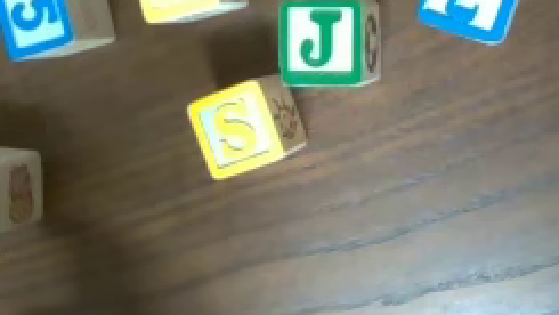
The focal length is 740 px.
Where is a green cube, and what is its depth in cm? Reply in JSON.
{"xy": [331, 55], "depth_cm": 25.5}
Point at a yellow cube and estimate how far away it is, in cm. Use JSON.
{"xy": [245, 117], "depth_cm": 26.5}
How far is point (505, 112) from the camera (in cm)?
27.5
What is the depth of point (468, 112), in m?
0.278
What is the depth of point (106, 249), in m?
0.320
